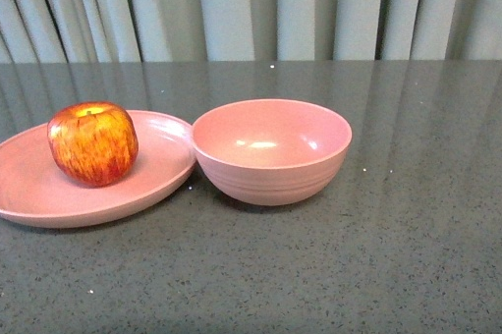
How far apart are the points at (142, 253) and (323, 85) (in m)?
0.428
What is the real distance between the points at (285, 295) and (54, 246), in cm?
17.6
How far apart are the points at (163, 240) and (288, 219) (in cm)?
10.0
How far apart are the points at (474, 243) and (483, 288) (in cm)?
4.7
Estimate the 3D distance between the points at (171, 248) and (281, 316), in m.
0.101
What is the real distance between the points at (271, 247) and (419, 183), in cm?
16.7
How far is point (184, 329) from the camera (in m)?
0.227
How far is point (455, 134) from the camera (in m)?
0.446
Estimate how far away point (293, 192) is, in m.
0.285
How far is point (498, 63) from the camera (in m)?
0.690
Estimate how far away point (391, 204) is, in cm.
33.2
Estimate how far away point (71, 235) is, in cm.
29.7
